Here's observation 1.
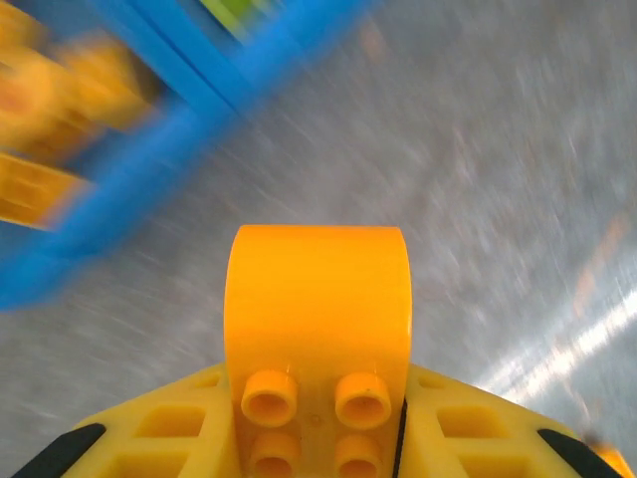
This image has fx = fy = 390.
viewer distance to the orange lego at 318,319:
7 centimetres
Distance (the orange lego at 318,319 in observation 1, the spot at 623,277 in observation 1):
22 centimetres
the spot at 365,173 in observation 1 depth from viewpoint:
22 centimetres
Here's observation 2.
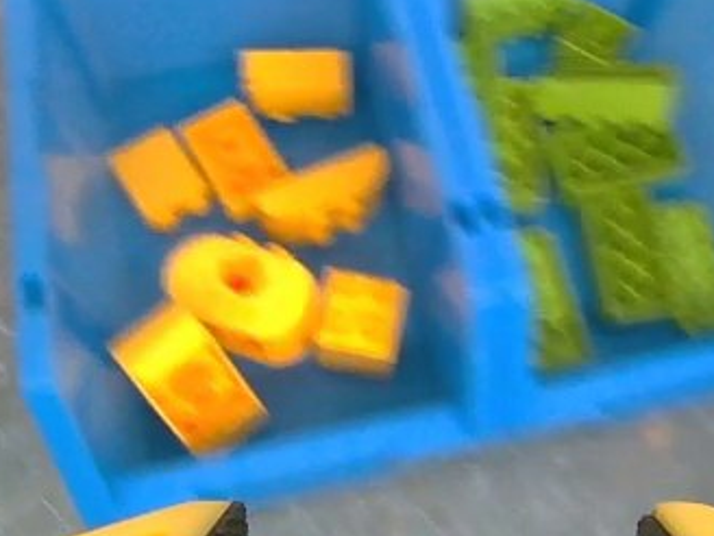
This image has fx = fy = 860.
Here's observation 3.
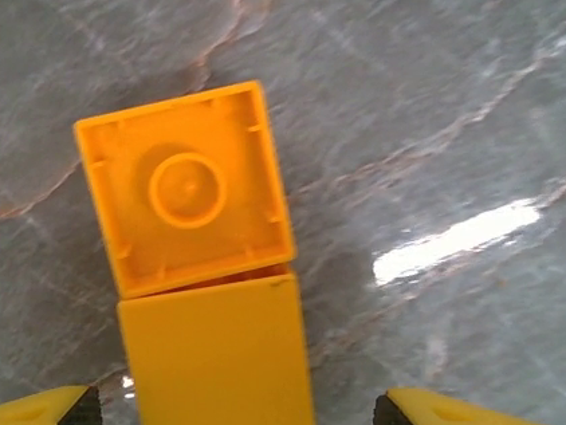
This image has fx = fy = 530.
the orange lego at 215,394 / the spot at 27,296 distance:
4 centimetres
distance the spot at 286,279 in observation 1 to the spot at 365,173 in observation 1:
16 centimetres
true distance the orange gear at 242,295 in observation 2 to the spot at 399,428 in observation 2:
9 centimetres
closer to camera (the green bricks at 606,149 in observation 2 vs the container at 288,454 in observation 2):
the container
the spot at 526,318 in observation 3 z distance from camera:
12 centimetres
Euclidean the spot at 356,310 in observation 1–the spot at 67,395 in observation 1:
26 centimetres
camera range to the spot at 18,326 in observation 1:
25 centimetres
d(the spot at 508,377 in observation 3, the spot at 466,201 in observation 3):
4 centimetres
